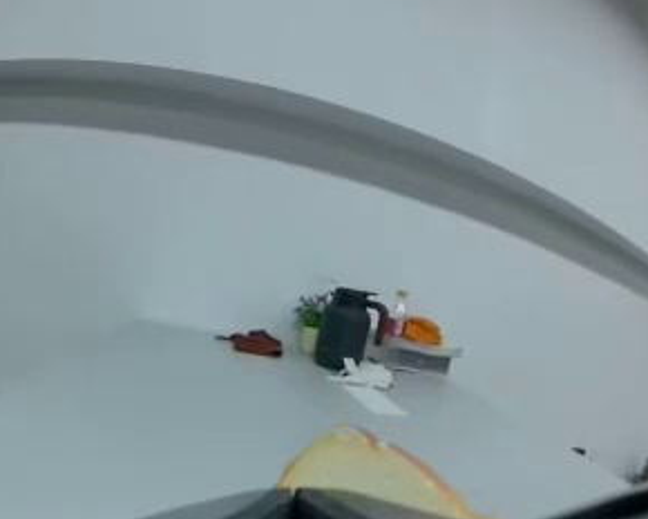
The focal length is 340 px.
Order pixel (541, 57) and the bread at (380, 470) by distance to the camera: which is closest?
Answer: bread at (380, 470)
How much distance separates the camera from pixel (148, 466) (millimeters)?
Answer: 267
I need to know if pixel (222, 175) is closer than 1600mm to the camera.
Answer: yes
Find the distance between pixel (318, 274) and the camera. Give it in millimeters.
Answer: 1038
